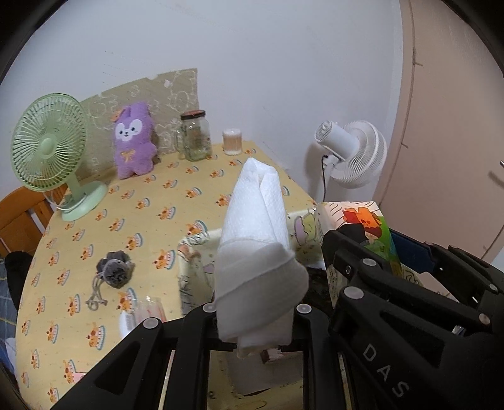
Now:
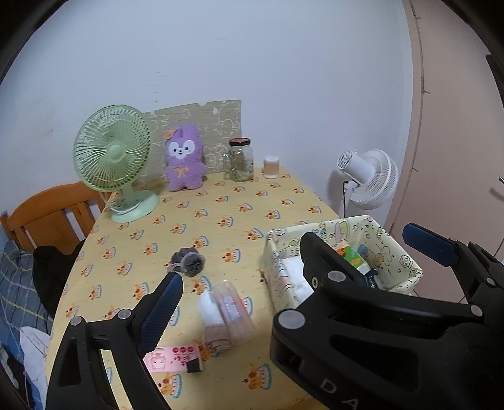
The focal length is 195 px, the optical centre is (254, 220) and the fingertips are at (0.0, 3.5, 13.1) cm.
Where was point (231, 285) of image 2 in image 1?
[156, 303]
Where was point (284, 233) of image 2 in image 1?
[205, 242]
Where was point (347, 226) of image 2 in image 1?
[314, 222]
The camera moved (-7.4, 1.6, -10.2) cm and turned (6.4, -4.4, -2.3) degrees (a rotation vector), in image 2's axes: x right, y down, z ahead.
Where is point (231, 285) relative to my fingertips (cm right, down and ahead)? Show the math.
Match in image 1: (156, 303)
Lens distortion: too large to triangulate
Estimated depth: about 30.1 cm
Right of the camera: about -3.6 cm
Down from the camera: about 10.6 cm
Offset = (right, down, depth) - fingertips = (-3.6, 10.6, 30.1) - (0.0, 3.5, 13.1) = (-3.6, 7.1, 17.0) cm
Between the fingers? no
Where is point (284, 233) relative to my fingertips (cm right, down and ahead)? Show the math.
Match in image 1: (205, 242)
Lens distortion: small
Without the rotation = (205, 242) rotated by (-6.4, 4.4, 2.3) degrees = (219, 262)
Disparity in x = 219 - 284 = -65 px
Pixels from centre = 219 - 254 = -35 px
Depth = (focal length * move right - pixels from centre * move ahead) / disparity = (195 * (-7.4) - (-35) * (-10.2)) / (-65) = (-1443 - 357) / (-65) = -1800 / (-65) = 27.7 cm
Right of the camera = (x - centre x) * depth / focal length = (284 - 254) * 27.7 / 195 = 4.3 cm
Down from the camera = (y - centre y) * depth / focal length = (233 - 220) * 27.7 / 195 = 1.8 cm
Offset = (right, down, depth) - fingertips = (4.3, 1.8, 27.7) - (0.0, 3.5, 13.1) = (4.3, -1.7, 14.6) cm
Between the fingers? no
